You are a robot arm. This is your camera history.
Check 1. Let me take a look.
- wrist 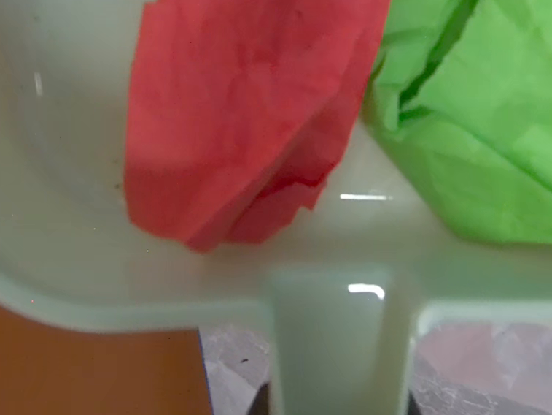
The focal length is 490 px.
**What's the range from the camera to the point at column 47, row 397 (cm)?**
Around 56.6 cm.

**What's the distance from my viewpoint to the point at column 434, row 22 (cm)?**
About 7.0 cm.

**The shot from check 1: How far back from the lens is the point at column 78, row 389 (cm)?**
I'd estimate 58.7 cm.

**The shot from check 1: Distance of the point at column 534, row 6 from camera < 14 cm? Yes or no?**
Yes

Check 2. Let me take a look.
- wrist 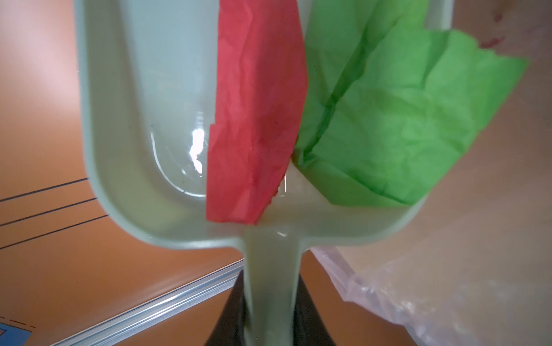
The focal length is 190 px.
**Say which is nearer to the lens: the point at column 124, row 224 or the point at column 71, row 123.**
The point at column 124, row 224 is nearer.

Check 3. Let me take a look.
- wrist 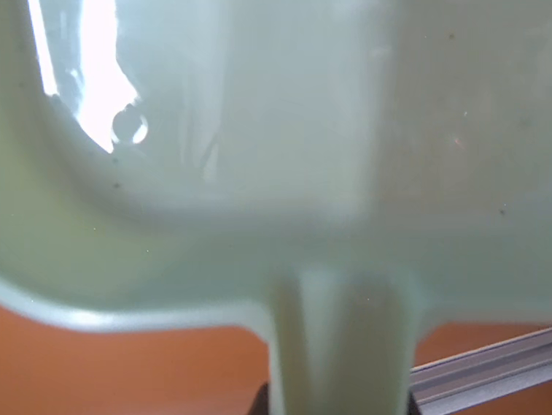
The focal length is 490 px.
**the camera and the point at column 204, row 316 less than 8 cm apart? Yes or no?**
Yes

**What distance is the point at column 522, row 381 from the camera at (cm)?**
63.0 cm.

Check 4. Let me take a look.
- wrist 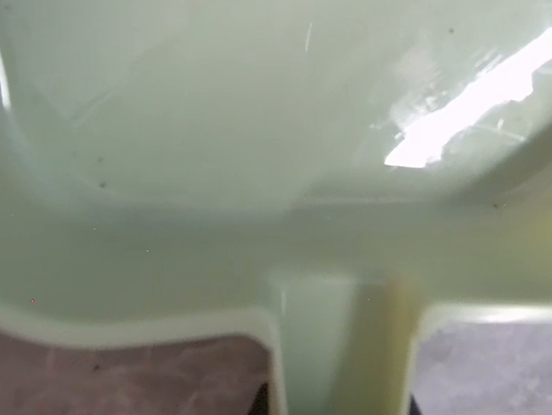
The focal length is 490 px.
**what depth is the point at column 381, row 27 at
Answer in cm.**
Maybe 7.7 cm.

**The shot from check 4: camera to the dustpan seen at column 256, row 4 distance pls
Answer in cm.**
Maybe 7.6 cm.

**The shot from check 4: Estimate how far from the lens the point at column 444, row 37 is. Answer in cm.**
Roughly 7.8 cm from the viewpoint.

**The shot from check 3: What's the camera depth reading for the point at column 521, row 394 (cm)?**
About 62.7 cm.

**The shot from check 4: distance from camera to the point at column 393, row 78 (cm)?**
8.0 cm from the camera.

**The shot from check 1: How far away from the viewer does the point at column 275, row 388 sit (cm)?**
That's 7.3 cm.

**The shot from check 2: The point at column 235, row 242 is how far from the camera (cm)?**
I'd estimate 6.7 cm.

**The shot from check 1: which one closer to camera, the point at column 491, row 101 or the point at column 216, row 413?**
The point at column 491, row 101 is closer to the camera.

